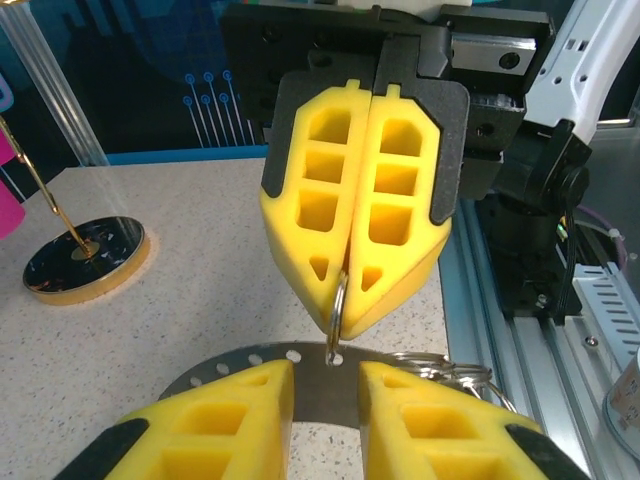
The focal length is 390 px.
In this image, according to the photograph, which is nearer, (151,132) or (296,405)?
(296,405)

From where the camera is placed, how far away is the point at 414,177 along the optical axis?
4.01 inches

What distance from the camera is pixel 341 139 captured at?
0.362ft

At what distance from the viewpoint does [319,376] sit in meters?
0.10

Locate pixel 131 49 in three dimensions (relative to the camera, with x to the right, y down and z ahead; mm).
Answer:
(-335, -337, 685)

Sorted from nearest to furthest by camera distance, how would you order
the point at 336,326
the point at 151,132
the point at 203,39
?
the point at 336,326 < the point at 203,39 < the point at 151,132

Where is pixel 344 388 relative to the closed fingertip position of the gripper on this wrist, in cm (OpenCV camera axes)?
(0.5, 0.4, 0.6)

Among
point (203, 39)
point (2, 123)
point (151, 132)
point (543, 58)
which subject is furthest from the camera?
point (151, 132)

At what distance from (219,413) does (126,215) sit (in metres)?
0.61

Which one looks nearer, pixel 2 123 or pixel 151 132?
pixel 2 123

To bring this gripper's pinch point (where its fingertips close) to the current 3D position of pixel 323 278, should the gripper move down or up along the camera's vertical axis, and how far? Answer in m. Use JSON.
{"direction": "up", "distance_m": 0.024}

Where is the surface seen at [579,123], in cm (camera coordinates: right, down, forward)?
(21.6, -9.6, 32.0)

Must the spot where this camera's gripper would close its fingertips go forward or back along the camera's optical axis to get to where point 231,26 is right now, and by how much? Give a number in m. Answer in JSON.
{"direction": "forward", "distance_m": 0.024}

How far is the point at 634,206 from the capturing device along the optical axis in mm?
468

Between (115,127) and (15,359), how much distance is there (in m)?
0.54

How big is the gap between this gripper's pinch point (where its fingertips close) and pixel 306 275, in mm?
26

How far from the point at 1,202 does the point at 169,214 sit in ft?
0.85

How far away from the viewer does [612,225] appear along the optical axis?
44.9 cm

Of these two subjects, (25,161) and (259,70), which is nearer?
(259,70)

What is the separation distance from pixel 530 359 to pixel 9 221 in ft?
1.57

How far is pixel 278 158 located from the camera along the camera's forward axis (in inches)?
4.08

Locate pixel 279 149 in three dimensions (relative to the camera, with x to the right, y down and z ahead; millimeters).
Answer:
(-11, -24, 104)

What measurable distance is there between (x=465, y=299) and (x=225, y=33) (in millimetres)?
353

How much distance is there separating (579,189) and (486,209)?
0.14 m

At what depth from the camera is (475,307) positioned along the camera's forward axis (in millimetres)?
388

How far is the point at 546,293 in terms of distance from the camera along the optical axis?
0.37 meters

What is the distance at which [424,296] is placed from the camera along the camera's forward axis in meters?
0.40
